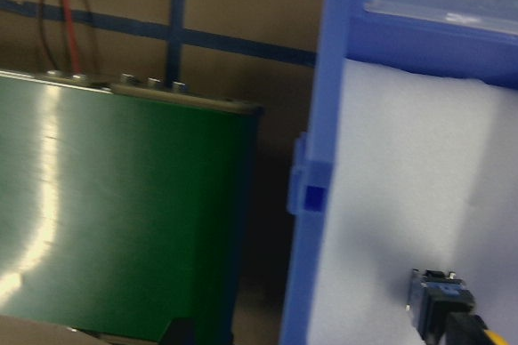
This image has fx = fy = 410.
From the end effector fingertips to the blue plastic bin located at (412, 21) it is 15.6 centimeters.
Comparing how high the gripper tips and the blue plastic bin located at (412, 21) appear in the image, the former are lower.
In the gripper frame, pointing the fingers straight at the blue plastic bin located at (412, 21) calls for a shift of 5.3 centimeters right and 13.0 centimeters up.
